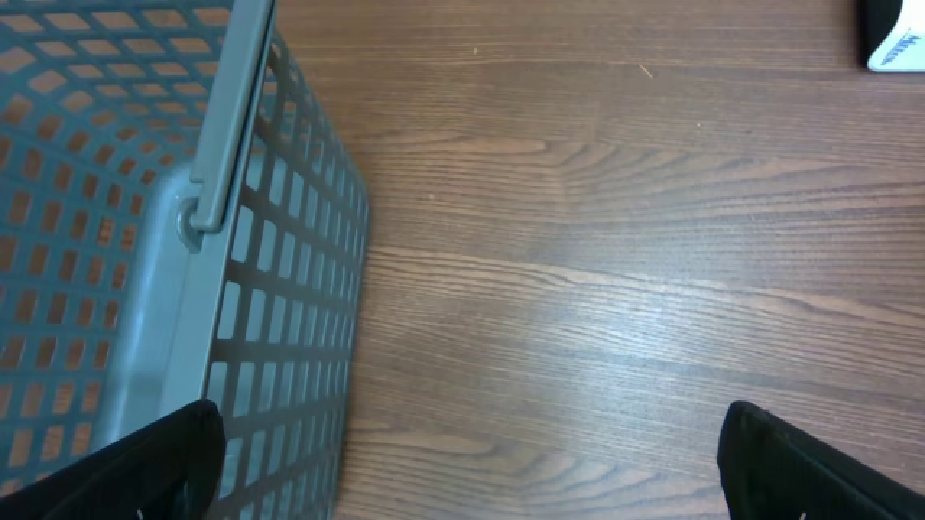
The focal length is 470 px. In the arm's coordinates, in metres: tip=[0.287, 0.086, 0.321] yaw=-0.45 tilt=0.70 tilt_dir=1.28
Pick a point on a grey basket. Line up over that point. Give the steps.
Grey basket: pixel (126, 96)
Going straight down, the gripper lands at: (514, 387)
Gap right in the image: about -0.317 m
Gap up in the image: about 0.238 m
Image right, in the arm's axes = (cos(yaw), sin(yaw)) = (cos(-0.45), sin(-0.45)) = (0.900, -0.435)
Image up, in the arm's axes = (-sin(yaw), cos(yaw)) = (0.435, 0.900)
Move = gap right * image right + gap up * image up = -0.317 * (0.900, -0.435) + 0.238 * (0.435, 0.900) = (-0.182, 0.352) m
Target = tip + move = (0.287, 0.086) + (-0.182, 0.352) = (0.105, 0.438) m
Distance to move = sqrt((-0.182)^2 + 0.352^2) = 0.396 m
Lined up before moving (within 0.02 m)? 0.396 >= 0.02, so no
